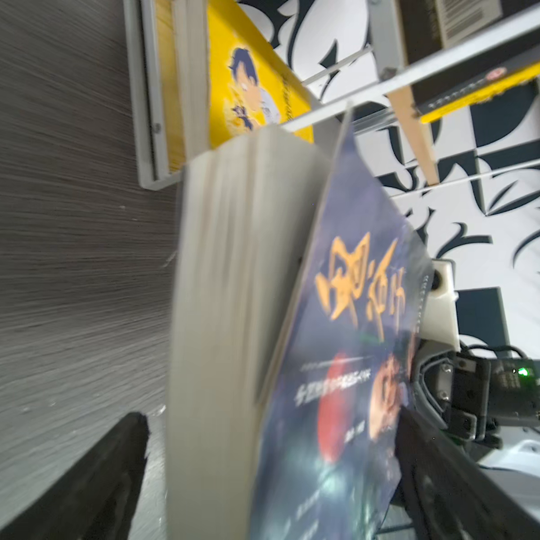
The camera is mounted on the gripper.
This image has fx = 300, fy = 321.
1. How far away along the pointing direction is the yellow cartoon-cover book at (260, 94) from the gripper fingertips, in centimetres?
27.2 centimetres ahead.
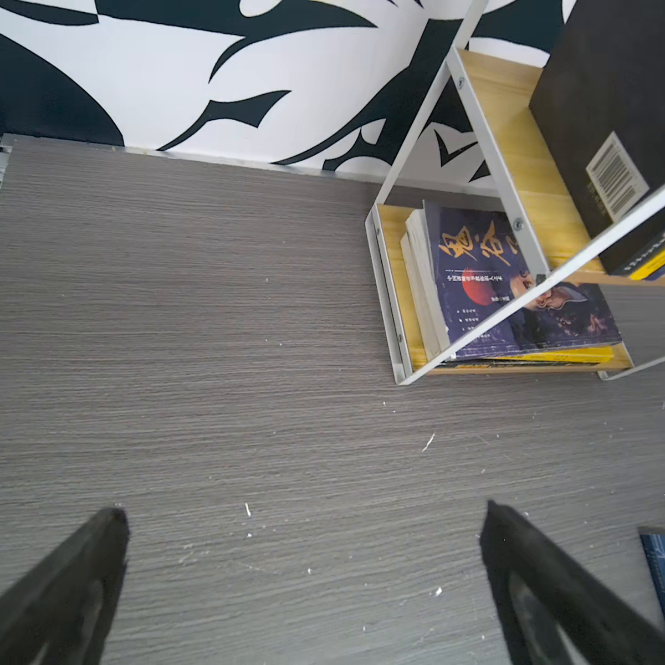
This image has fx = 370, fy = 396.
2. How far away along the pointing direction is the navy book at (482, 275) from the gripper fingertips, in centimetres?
28.4 centimetres ahead.
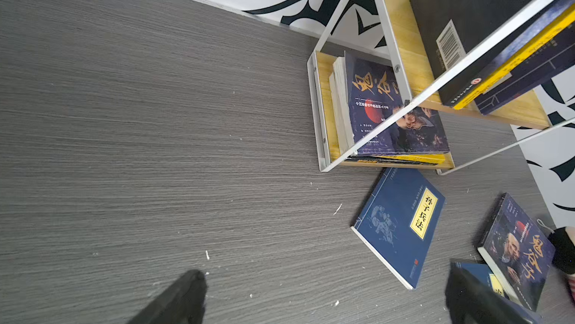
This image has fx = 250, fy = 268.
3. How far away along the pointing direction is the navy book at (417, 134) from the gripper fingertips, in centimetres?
32.4 centimetres ahead.
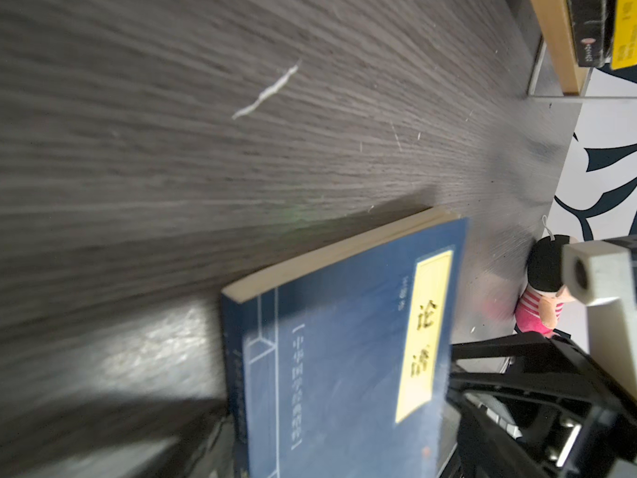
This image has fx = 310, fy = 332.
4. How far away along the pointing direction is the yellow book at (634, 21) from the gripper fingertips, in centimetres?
10.4 centimetres ahead.
